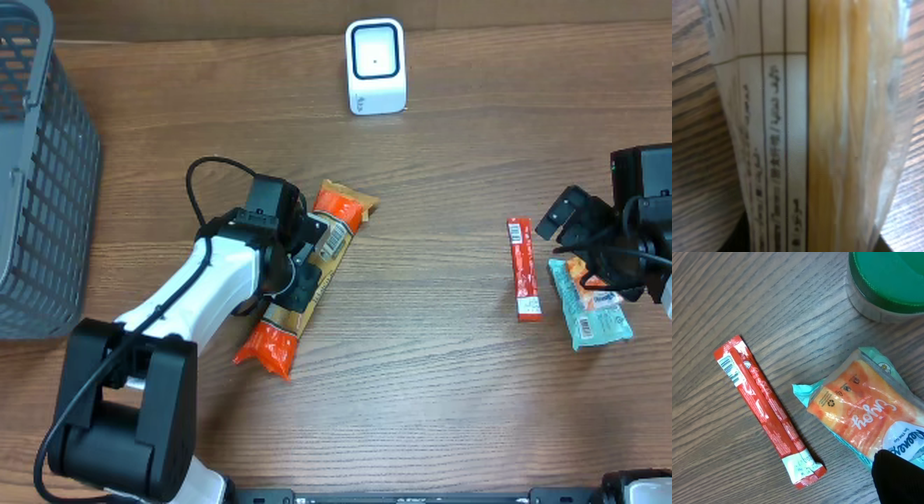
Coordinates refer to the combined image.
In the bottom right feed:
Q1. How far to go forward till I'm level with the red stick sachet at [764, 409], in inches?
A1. 4 inches.

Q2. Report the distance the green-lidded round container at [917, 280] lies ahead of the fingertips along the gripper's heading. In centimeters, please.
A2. 4 centimeters.

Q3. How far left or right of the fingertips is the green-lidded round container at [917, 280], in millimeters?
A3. 70 millimeters right.

